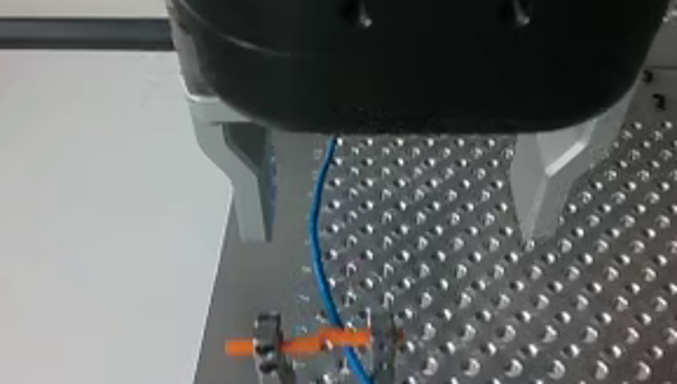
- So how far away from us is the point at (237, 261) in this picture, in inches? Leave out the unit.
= 15.7
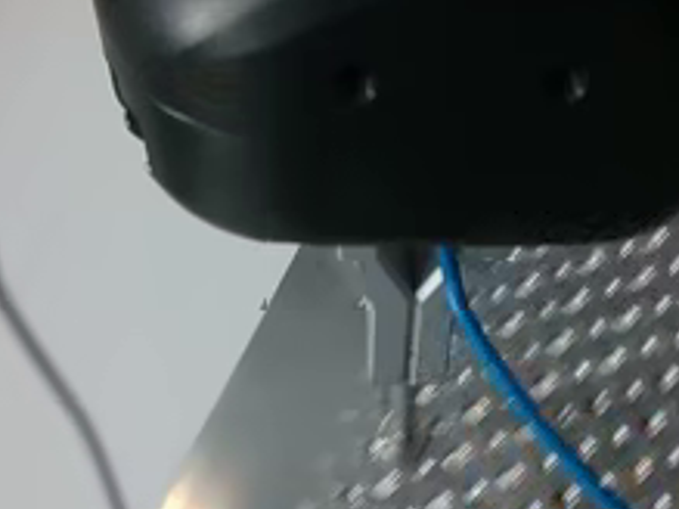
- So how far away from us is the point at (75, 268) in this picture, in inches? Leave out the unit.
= 16.4
